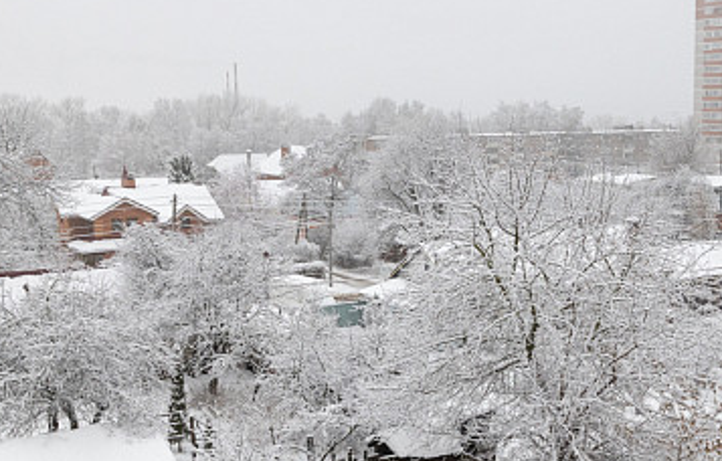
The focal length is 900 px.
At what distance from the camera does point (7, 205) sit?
3806 cm

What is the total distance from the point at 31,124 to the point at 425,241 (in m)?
30.9

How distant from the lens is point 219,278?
26.8m

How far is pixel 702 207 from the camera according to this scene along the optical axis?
48816 millimetres

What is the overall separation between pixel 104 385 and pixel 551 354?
11361 millimetres

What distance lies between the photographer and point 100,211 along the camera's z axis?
157ft

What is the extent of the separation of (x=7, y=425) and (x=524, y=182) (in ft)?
41.2

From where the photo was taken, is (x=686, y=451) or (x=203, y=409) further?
(x=203, y=409)

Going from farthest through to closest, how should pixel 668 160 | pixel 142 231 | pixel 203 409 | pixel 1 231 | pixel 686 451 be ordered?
pixel 668 160 → pixel 1 231 → pixel 142 231 → pixel 203 409 → pixel 686 451

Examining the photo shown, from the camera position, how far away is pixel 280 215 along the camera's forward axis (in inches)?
2192

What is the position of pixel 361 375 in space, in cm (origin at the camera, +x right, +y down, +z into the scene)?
(2, 318, 1993)

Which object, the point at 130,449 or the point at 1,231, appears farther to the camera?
the point at 1,231

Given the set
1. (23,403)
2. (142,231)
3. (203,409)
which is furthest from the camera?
(142,231)

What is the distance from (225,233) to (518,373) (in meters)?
15.8

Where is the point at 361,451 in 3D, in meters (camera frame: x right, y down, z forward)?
(0.02, 4.91, 20.05)

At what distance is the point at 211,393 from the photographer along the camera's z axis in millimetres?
27931

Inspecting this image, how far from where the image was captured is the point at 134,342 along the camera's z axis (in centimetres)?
2305

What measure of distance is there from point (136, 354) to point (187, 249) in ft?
18.9

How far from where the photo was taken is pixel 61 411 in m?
23.6

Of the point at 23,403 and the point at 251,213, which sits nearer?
the point at 23,403

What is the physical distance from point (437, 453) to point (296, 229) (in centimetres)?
3723

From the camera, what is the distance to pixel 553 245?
15.8 meters

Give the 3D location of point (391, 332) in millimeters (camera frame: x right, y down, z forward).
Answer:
(608, 2006, 17716)
